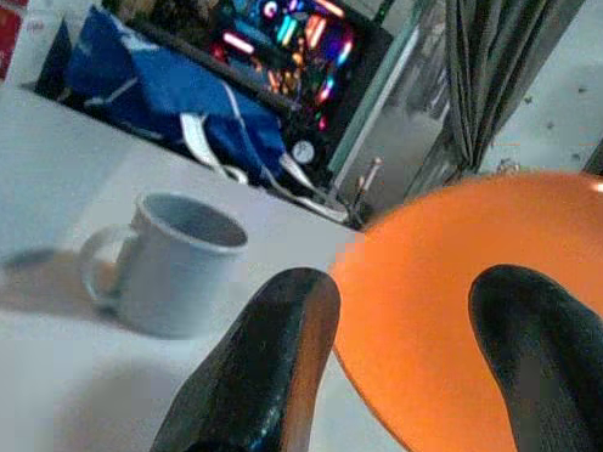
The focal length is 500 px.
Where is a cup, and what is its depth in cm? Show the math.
Location: (182, 246)
Opposite edges: (129, 325), (185, 196)
Size in pixels = √((185 - 129)² + (325 - 196)²) = 141 px
Physical size ≈ 10.2 cm
Distance = focal length × physical size / size in pixels = 500 × 10.2 / 141 = 36.2 cm
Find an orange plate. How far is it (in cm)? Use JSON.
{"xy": [596, 236], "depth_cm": 30.5}
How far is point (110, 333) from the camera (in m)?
0.33
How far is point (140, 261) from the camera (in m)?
0.34
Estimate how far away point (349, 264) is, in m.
0.24
